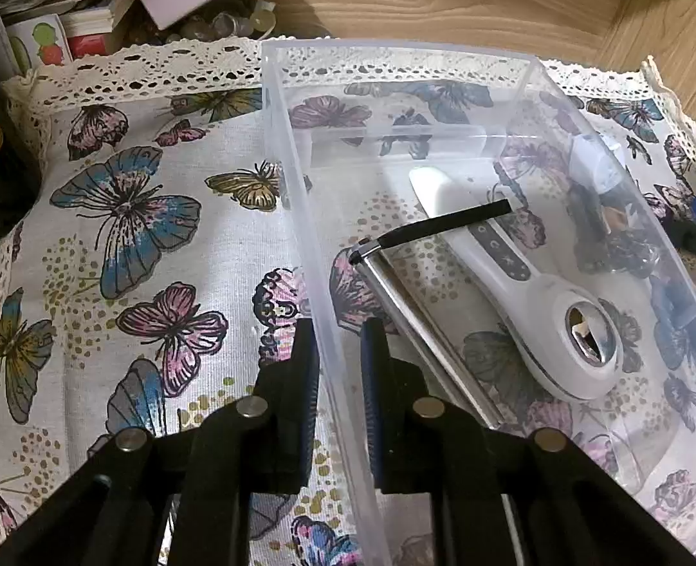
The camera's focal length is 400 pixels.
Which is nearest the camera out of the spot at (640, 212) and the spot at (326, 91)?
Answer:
the spot at (640, 212)
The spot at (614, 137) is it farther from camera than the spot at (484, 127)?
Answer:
yes
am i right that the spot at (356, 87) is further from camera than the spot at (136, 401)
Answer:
yes
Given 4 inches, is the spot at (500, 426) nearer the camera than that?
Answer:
no
